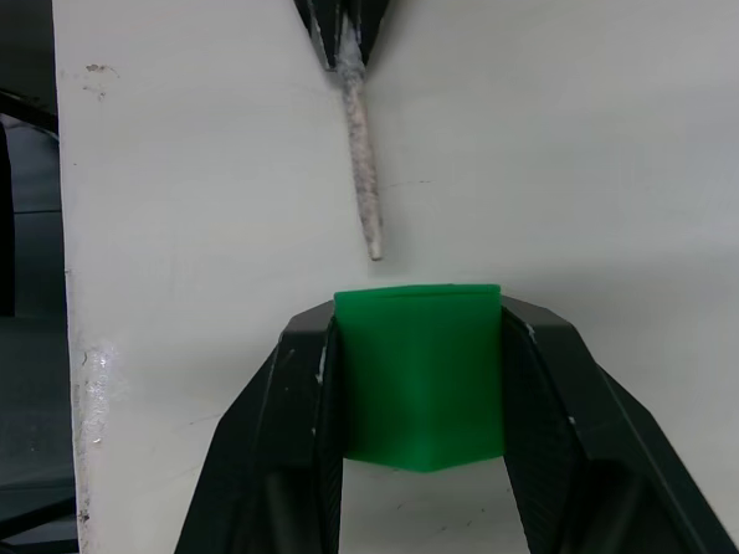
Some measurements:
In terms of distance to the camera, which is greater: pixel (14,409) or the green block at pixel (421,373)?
Pixel (14,409).

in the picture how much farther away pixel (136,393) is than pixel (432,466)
2.6 cm.

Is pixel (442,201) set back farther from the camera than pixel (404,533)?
Yes.

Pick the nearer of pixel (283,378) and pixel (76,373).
Pixel (283,378).

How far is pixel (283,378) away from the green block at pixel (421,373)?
2.1 cm.

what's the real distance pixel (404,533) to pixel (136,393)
6.2 cm.

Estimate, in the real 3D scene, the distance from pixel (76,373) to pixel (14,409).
18.0 cm.

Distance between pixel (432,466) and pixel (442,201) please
5.6 cm.

